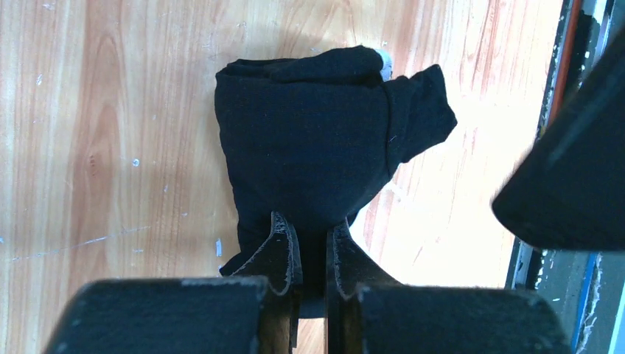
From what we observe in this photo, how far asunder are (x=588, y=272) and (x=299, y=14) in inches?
12.38

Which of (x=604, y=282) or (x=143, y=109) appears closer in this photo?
(x=143, y=109)

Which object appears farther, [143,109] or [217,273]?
[217,273]

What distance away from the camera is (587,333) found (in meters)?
0.282

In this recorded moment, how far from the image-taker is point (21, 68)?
119mm

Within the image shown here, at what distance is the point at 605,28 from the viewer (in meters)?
0.243

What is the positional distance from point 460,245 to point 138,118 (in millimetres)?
204

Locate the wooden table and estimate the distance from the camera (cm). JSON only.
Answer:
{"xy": [110, 147], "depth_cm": 13.4}

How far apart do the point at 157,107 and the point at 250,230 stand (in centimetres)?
6.7

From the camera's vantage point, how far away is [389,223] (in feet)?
0.630

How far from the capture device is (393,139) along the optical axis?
0.109 metres

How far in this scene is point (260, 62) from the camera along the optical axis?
0.127 meters

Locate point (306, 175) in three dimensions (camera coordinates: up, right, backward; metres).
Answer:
(0.001, -0.004, -0.111)

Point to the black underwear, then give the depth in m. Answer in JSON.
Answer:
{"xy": [317, 147], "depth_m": 0.107}

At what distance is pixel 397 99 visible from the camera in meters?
0.104

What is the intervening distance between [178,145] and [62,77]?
0.162ft

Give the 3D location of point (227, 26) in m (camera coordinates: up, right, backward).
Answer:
(0.070, -0.041, -0.144)

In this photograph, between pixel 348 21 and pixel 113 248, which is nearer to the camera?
pixel 113 248

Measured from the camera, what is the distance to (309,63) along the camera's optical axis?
10.5 centimetres
